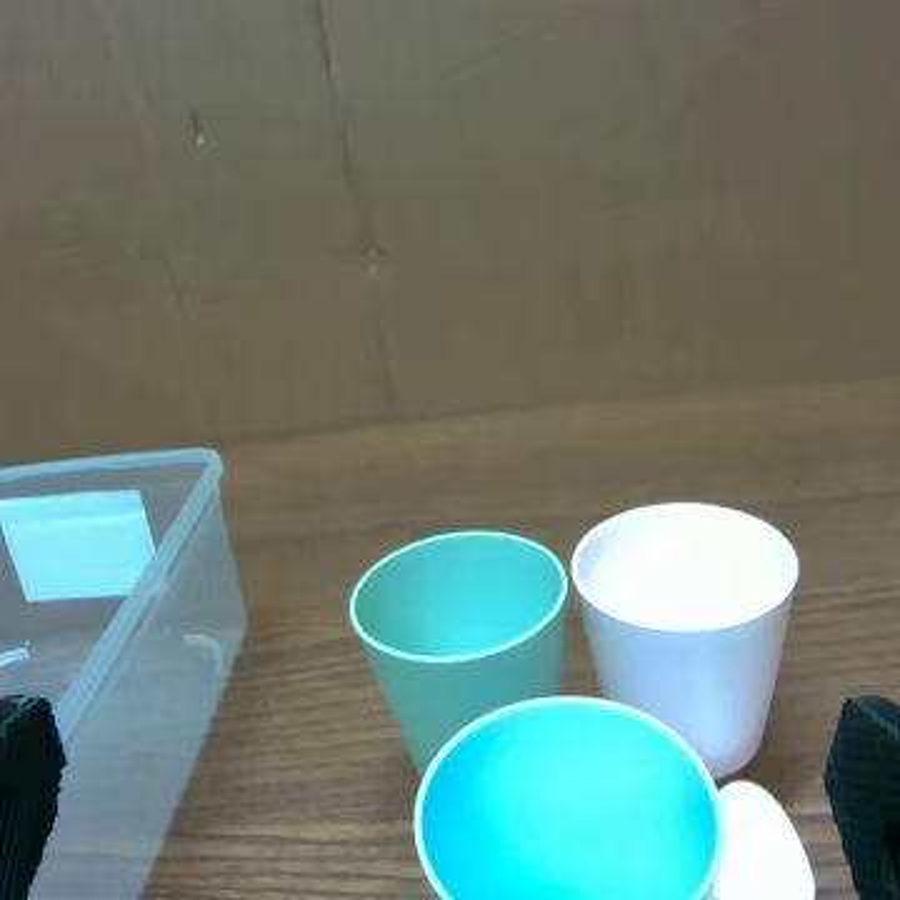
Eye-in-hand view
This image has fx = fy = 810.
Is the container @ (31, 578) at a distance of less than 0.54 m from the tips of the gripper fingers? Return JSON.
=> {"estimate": true}
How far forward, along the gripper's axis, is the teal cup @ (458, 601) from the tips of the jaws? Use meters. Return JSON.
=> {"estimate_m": 0.204}
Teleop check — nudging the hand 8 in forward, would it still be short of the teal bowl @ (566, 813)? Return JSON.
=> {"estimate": false}
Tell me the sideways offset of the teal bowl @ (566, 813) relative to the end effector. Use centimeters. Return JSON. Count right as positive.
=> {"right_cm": 3.9}
